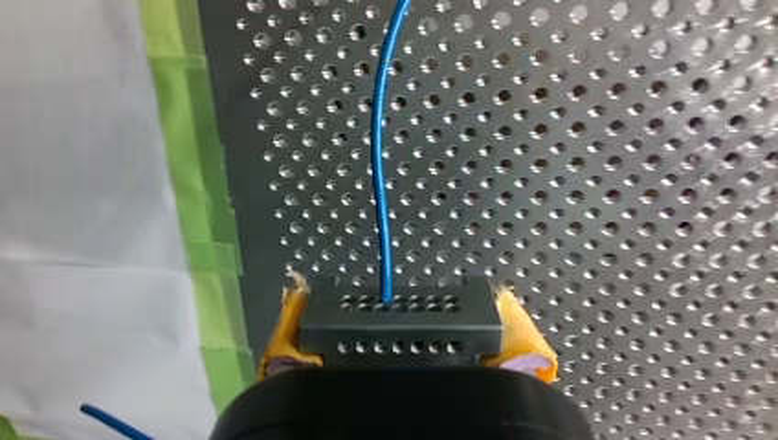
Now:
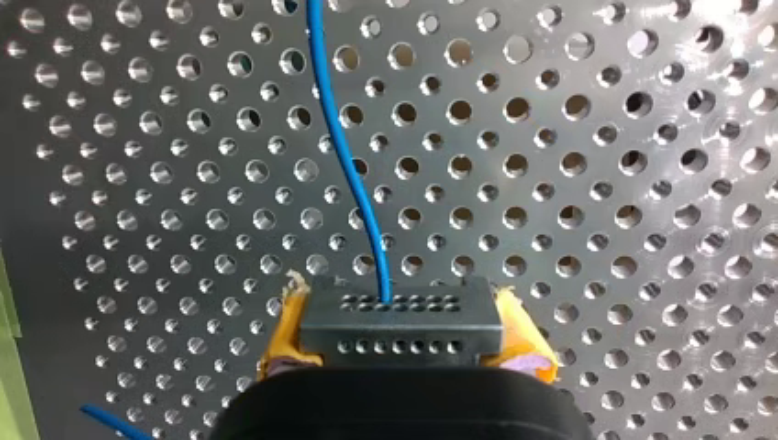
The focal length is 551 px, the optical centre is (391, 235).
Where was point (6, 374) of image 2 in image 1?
[228, 301]
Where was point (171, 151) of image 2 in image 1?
[352, 156]
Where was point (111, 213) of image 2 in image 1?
[309, 195]
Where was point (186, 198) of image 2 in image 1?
[358, 186]
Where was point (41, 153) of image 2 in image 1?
[267, 157]
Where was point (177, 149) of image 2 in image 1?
[355, 155]
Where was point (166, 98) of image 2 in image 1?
[351, 123]
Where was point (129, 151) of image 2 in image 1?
[324, 156]
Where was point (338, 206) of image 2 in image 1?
[458, 190]
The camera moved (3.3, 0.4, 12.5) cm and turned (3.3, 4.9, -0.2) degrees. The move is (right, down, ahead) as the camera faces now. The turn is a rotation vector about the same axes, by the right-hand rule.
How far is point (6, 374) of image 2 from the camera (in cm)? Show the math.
Match in image 1: (228, 301)
Lens distortion: small
Corrected for the turn = (228, 301) rotated by (-3.3, -4.9, 0.2) degrees = (173, 335)
Shift in x = 173 - 6 = 167 px
Pixels from centre = 173 - 391 = -218 px
Depth = (focal length * move right - pixels from centre * move ahead) / shift = (551 * 3.3 - (-218) * 12.5) / 167 = (1818.3 - (-2725)) / 167 = 4543.3 / 167 = 27.2 cm
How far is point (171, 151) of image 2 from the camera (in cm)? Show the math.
Match in image 1: (352, 156)
Lens distortion: small
Corrected for the turn = (352, 156) rotated by (-3.3, -4.9, 0.2) degrees = (305, 187)
Shift in x = 305 - 171 = 134 px
Pixels from centre = 305 - 391 = -86 px
Depth = (focal length * move right - pixels from centre * move ahead) / shift = (551 * 3.3 - (-86) * 12.5) / 134 = (1818.3 - (-1075)) / 134 = 2893.3 / 134 = 21.6 cm
